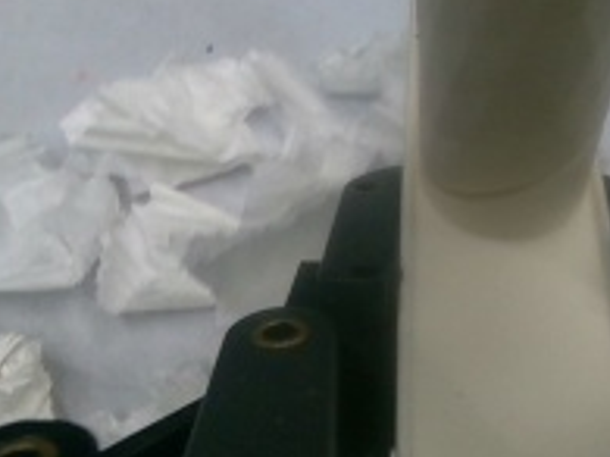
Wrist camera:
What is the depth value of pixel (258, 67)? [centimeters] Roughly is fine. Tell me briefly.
Close to 25 cm.
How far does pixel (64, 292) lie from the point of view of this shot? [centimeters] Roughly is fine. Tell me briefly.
About 20 cm from the camera.
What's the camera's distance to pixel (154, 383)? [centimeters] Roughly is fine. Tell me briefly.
Somewhere near 18 cm.
